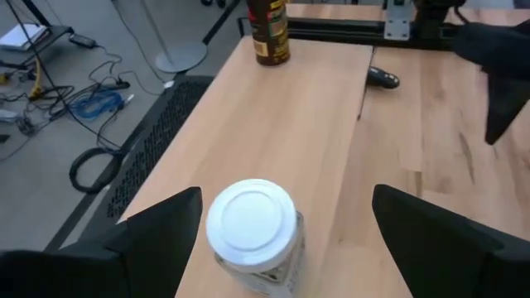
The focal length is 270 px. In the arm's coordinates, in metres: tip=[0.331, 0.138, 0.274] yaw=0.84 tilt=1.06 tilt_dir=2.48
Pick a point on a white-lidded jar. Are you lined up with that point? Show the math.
White-lidded jar: pixel (251, 225)
Spot straight below the gripper: (295, 225)
Error right in the image ≈ -0.021 m
Error up in the image ≈ 0.000 m
Image right, in the arm's axes = (cos(yaw), sin(yaw)) = (cos(0.84), sin(0.84)) = (0.667, 0.745)
Image up, in the arm's axes = (-sin(yaw), cos(yaw)) = (-0.745, 0.667)
Move = error right × image right + error up × image up = -0.021 × (0.667, 0.745) + 0.000 × (-0.745, 0.667) = (-0.014, -0.016) m
Target = tip + move = (0.331, 0.138) + (-0.014, -0.016) = (0.317, 0.122) m
Distance to move = √((-0.014)² + (-0.016)²) = 0.021 m
Lined up (within 0.02 m)? 0.021 ≥ 0.02, so no
